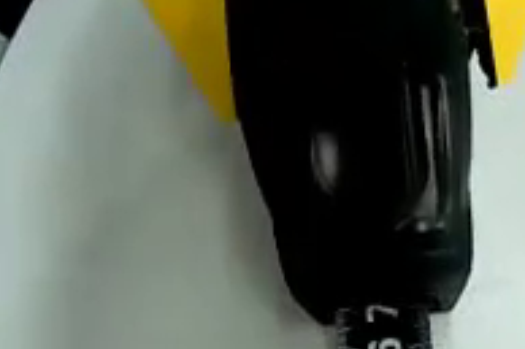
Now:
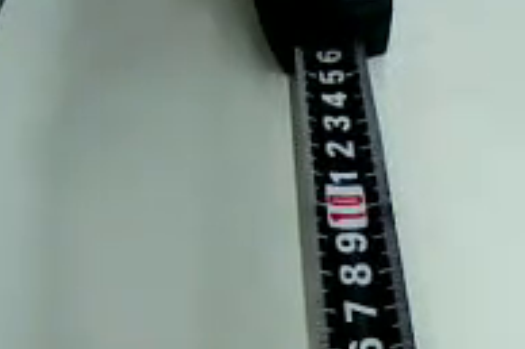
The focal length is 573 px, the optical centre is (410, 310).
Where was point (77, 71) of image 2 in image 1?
[60, 246]
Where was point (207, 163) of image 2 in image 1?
out of view
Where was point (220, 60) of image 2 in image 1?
[237, 279]
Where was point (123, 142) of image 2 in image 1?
out of view
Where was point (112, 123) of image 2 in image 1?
[104, 347]
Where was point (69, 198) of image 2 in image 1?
out of view
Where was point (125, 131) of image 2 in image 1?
out of view
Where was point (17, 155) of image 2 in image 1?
out of view
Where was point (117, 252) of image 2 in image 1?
out of view
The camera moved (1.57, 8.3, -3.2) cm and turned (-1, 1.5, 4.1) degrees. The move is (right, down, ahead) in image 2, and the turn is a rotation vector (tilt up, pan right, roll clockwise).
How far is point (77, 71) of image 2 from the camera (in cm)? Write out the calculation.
Match in image 1: (60, 246)
Lens distortion: too large to triangulate
Depth ≈ 19.2 cm
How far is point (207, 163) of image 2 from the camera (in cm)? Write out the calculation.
Match in image 1: out of view, so can't triangulate
Depth ≈ 17.0 cm
